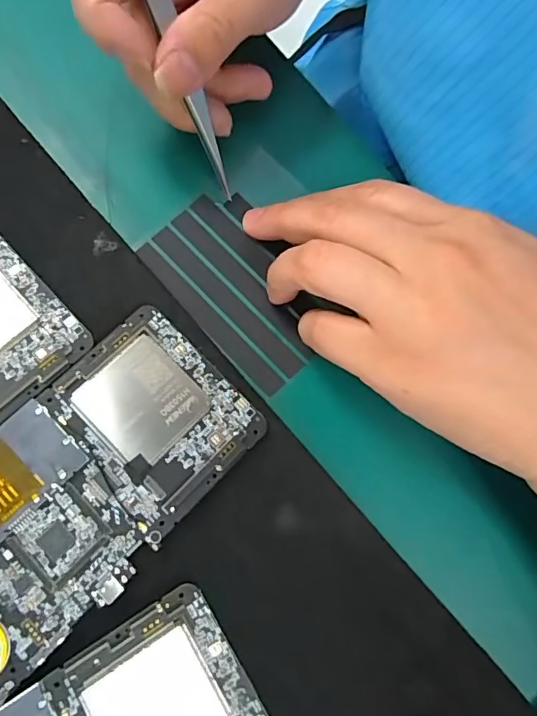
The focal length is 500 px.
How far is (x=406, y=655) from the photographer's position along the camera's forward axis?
0.202m

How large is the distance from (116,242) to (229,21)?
0.095m

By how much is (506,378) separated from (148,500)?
128 mm

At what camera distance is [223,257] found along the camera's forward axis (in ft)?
0.761

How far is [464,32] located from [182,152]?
0.125 m

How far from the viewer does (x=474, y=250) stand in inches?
6.96

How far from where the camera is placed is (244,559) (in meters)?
0.194

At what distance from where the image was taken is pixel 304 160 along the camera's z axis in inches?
9.85

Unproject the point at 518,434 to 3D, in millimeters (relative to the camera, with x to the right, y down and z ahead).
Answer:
(72, 23, 172)

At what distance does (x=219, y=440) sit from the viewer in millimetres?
198

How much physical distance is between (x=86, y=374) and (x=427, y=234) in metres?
0.135

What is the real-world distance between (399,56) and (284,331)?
0.124 meters

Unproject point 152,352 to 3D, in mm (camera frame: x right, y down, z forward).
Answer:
(-51, -3, 197)

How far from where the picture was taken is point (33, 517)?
0.172 meters

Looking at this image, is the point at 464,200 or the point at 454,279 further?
the point at 464,200

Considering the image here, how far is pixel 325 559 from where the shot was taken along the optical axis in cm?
20.3

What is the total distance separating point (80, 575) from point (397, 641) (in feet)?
0.399

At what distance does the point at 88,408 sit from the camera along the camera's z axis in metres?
0.186

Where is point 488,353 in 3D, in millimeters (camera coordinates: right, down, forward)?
(63, -2, 170)
